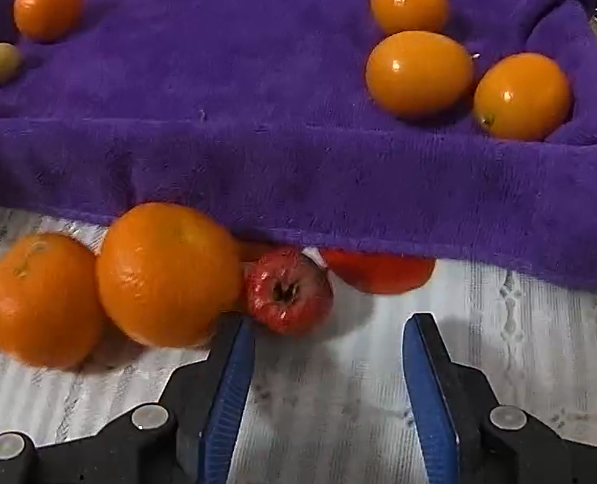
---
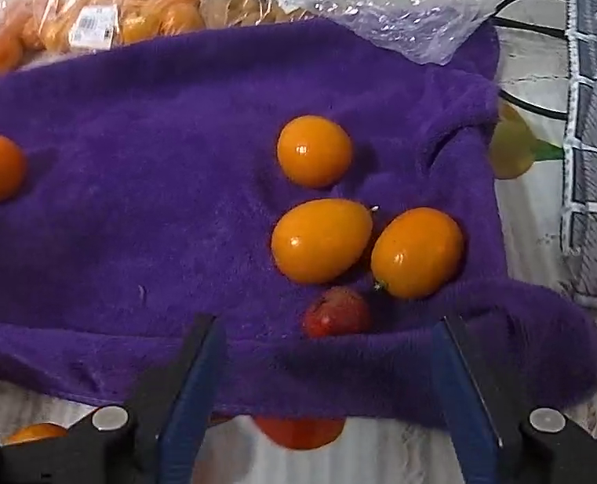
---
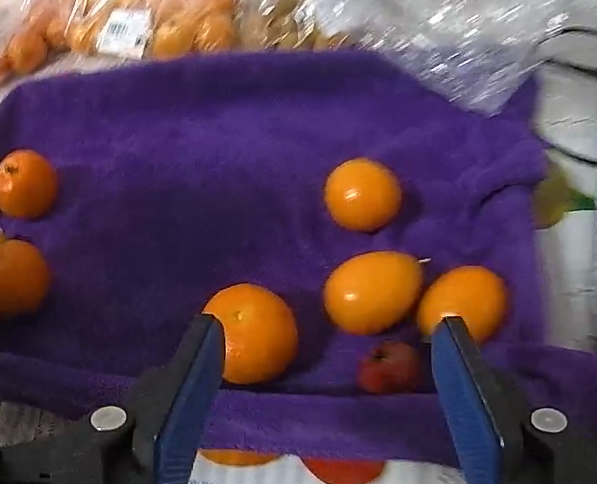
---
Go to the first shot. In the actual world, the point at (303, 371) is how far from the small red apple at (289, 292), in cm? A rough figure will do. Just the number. 2
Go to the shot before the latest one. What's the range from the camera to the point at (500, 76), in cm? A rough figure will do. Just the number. 27
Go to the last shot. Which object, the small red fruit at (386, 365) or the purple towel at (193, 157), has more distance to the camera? purple towel
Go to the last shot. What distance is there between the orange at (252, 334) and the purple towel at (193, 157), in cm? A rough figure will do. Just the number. 14
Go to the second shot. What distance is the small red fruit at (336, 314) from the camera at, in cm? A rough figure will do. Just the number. 17
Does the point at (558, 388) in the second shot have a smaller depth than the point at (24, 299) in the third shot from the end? no
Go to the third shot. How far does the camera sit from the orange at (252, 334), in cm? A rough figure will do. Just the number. 18
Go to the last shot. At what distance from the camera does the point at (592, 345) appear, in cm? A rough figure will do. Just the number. 18
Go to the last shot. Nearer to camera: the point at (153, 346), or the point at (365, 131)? point at (153, 346)
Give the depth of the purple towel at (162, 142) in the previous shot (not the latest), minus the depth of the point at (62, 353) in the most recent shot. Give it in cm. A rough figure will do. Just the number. 5
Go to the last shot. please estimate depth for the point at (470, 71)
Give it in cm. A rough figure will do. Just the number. 23
